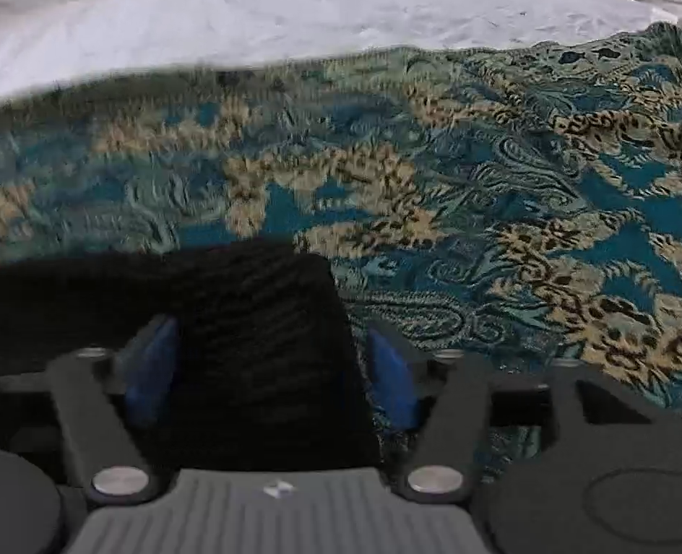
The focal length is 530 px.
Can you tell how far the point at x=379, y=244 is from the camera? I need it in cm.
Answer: 25.3 cm.
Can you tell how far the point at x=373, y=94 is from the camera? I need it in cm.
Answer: 40.0 cm.
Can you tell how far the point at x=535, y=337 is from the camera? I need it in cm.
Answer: 20.3 cm.
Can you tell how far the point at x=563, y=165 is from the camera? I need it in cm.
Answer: 30.4 cm.
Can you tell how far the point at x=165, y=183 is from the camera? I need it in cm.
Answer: 29.8 cm.
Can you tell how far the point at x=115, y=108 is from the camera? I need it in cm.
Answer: 38.2 cm.
